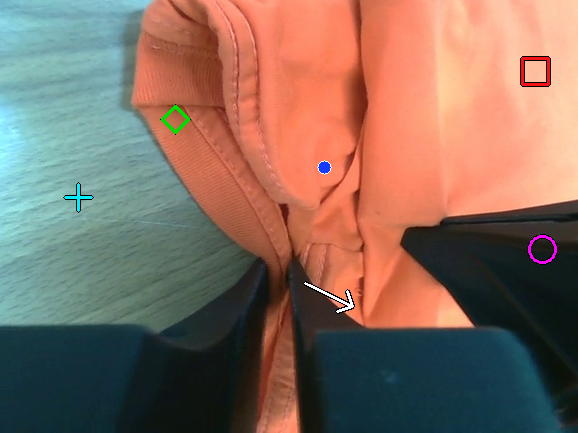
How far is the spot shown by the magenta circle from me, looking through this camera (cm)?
The spot shown by the magenta circle is at a depth of 10.5 cm.
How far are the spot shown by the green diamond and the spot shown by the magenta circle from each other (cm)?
From the spot shown by the green diamond to the spot shown by the magenta circle it is 12.0 cm.
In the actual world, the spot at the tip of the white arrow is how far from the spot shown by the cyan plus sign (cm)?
distance from the spot at the tip of the white arrow to the spot shown by the cyan plus sign is roughly 12.0 cm
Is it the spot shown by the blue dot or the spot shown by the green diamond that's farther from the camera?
Of the pair the spot shown by the blue dot and the spot shown by the green diamond, the one farther out is the spot shown by the blue dot.
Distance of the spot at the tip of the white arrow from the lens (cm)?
The distance between the lens and the spot at the tip of the white arrow is 16.5 cm.
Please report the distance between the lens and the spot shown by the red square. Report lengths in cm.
In camera coordinates, the spot shown by the red square has a depth of 19.6 cm.
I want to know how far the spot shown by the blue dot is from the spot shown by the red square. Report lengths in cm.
The direct distance between the spot shown by the blue dot and the spot shown by the red square works out to 15.0 cm.
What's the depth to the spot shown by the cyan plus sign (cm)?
Relative to the camera, the spot shown by the cyan plus sign sits at a depth of 11.0 cm.
